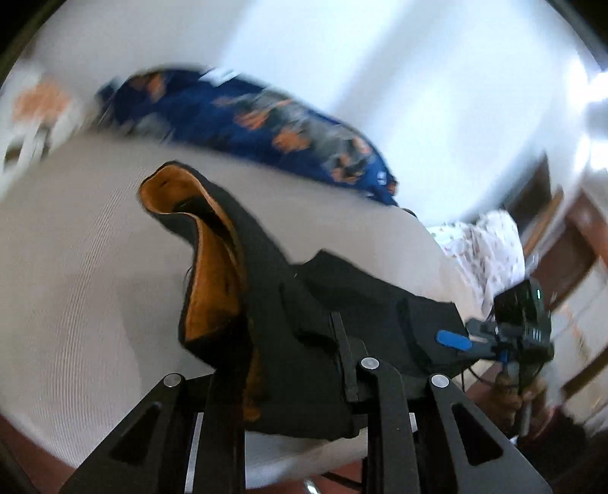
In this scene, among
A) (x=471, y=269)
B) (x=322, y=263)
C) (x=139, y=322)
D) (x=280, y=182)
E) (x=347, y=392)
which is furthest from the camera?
(x=471, y=269)

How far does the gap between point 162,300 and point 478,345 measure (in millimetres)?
379

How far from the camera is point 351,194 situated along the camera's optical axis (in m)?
0.657

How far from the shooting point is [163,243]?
235 mm

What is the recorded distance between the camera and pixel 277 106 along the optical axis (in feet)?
1.569

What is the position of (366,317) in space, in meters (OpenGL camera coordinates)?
(0.081, -0.080, -0.293)

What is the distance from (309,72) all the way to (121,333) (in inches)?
27.13

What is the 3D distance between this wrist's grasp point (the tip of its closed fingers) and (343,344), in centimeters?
5.0

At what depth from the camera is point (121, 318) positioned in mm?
155

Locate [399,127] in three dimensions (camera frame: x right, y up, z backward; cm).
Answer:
(33.0, 45.2, -67.5)

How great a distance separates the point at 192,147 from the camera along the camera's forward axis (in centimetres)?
41.6

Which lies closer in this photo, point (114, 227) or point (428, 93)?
point (114, 227)

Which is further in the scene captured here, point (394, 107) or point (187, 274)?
point (394, 107)

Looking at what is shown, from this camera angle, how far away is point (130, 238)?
0.696 ft

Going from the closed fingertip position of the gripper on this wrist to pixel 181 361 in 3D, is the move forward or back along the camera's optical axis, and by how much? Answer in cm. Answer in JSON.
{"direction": "forward", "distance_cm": 3.2}

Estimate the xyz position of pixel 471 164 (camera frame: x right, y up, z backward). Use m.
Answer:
(0.803, 0.447, -0.853)

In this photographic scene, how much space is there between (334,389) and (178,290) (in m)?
0.197

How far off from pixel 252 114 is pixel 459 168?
0.941 m

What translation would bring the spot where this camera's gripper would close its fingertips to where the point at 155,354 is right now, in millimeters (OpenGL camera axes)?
(-125, -47, -23)

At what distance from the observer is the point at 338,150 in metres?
0.535

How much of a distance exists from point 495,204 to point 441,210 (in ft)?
1.922

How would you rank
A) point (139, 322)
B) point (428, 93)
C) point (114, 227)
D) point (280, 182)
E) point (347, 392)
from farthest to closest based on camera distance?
1. point (428, 93)
2. point (280, 182)
3. point (114, 227)
4. point (139, 322)
5. point (347, 392)

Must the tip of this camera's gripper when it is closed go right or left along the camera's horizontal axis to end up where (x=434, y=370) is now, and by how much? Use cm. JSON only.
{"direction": "right", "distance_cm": 19.0}

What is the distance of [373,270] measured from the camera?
415 mm

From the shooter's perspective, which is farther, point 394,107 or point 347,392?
point 394,107

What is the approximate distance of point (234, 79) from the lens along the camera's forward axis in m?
0.446

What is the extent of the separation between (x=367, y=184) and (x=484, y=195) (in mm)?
982
